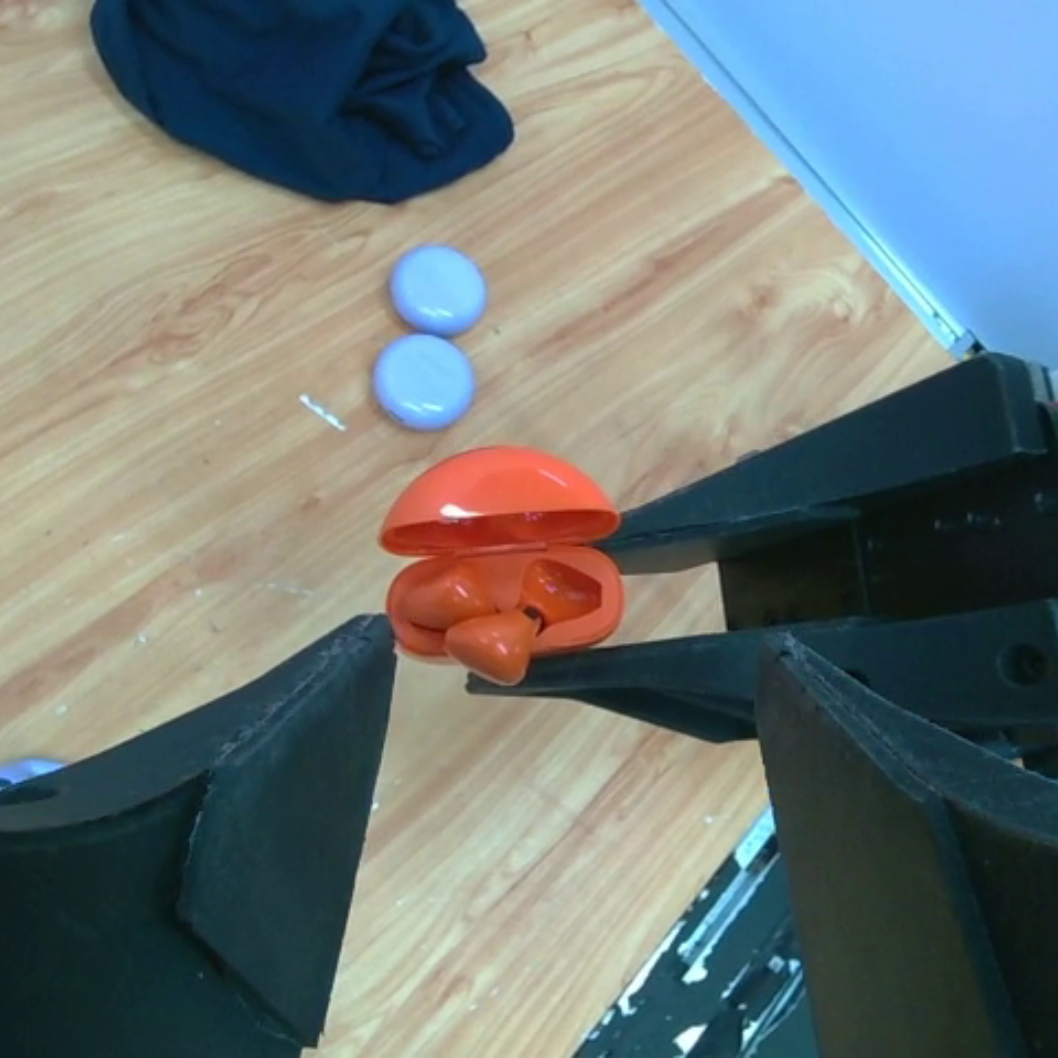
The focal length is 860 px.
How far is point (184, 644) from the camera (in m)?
0.364
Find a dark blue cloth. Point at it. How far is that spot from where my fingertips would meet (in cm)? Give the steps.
Where the fingertips would meet: at (567, 644), depth ≈ 14.9 cm
Dark blue cloth: at (340, 100), depth ≈ 40.6 cm
Ahead = object depth − fingertip depth = 40.6 − 14.9 = 25.7 cm
Right of the fingertips ≈ -10.9 cm
Down from the fingertips ≈ -22.6 cm
Distance = √(ahead² + right² + down²) = √(25.7² + (-10.9)² + (-22.6)²) = 35.9 cm
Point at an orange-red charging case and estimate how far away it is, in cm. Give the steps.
Position in the image: (492, 508)
Edge pixels: (391, 552), (600, 552)
Span in the image = 600 − 391 = 209 px
Real span ≈ 4.2 cm
Depth = focal length × real span ÷ span in the image = 860 × 4.2 ÷ 209 = 17.3 cm
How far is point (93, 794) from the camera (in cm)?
7.2
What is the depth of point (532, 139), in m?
0.522
